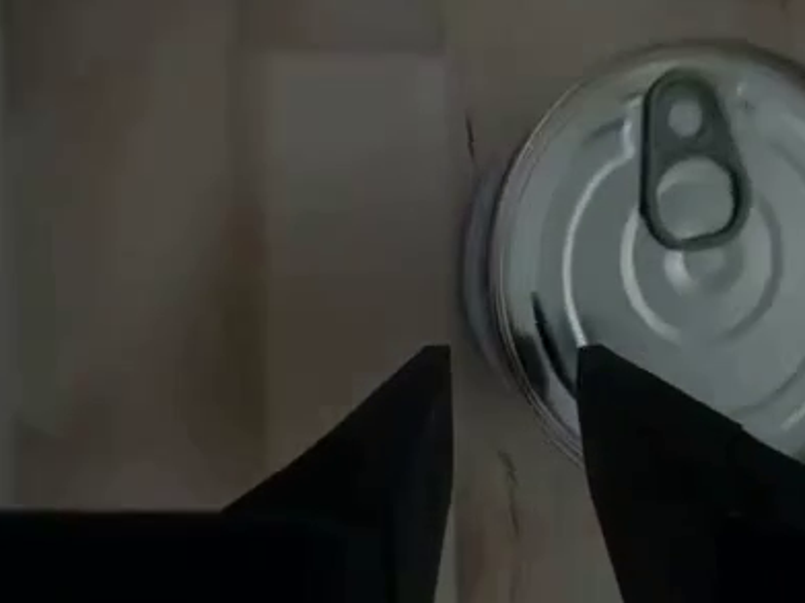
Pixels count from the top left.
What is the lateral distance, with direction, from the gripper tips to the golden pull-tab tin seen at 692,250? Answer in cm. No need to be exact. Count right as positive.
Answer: 3
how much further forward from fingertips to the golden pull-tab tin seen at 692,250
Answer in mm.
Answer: 18
